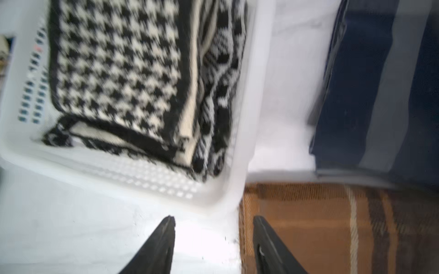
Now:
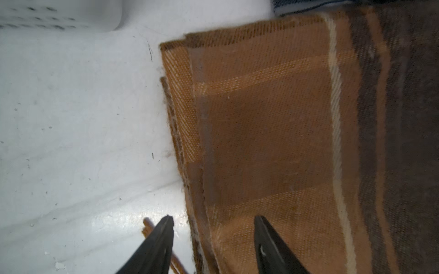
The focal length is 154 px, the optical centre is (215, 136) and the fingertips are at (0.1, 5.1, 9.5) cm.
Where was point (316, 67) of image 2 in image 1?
[339, 227]
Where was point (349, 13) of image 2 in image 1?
[369, 195]
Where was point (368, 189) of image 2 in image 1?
out of view
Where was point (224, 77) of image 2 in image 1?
[277, 219]
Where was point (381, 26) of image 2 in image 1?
[393, 211]
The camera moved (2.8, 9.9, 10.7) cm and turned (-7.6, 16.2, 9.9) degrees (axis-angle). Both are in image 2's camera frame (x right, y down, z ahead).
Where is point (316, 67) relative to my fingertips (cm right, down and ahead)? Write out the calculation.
Match in image 1: (339, 227)
Lens distortion: small, but non-square pixels can throw off triangulation
Depth by eye ≈ 12.2 cm
Right of the camera ≈ 8.0 cm
Down from the camera ≈ -5.1 cm
Offset = (right, down, depth) - fingertips = (8.0, -5.1, 12.2) - (0.1, 5.1, 9.5) = (7.9, -10.2, 2.7) cm
Between the fingers? no
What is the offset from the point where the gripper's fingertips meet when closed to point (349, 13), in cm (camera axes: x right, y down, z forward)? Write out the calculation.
Match in image 1: (369, 195)
Lens distortion: small, but non-square pixels can throw off triangulation
Depth by eye ≈ 12.0 cm
Right of the camera ≈ 10.5 cm
Down from the camera ≈ -9.0 cm
Offset = (right, down, depth) - fingertips = (10.5, -9.0, 12.0) - (0.1, 5.1, 9.5) = (10.4, -14.1, 2.5) cm
Between the fingers? no
